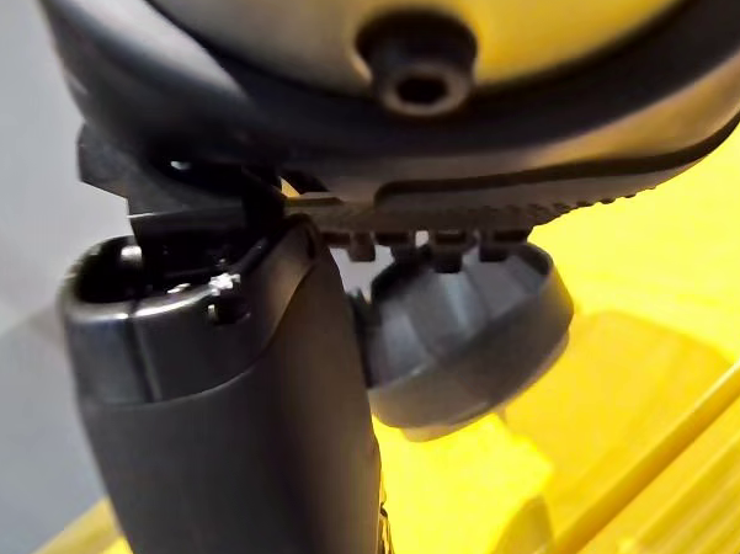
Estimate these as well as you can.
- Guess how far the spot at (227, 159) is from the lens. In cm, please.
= 6.4
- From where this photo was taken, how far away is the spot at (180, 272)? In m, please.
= 0.069
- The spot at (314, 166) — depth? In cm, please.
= 6.1
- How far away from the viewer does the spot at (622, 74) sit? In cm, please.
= 4.8
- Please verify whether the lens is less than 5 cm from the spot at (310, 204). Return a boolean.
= False
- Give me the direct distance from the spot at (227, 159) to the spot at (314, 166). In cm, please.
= 1.5
